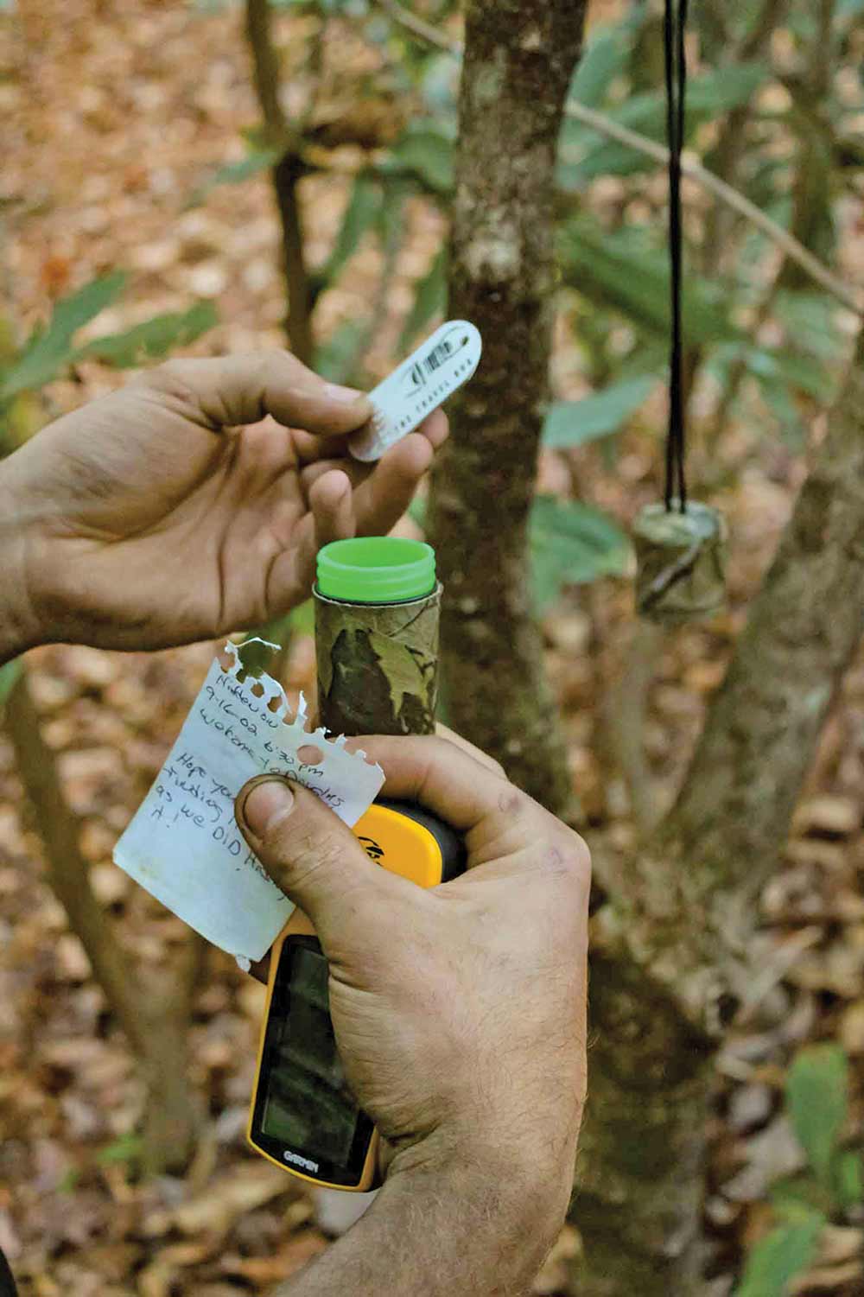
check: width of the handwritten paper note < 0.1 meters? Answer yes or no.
yes
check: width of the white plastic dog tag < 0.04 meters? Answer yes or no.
yes
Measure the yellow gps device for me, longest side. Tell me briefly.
Somewhere around 0.104 meters.
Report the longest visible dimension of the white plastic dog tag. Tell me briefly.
Roughly 0.054 meters at its longest.
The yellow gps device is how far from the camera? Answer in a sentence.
I'd say 0.498 meters.
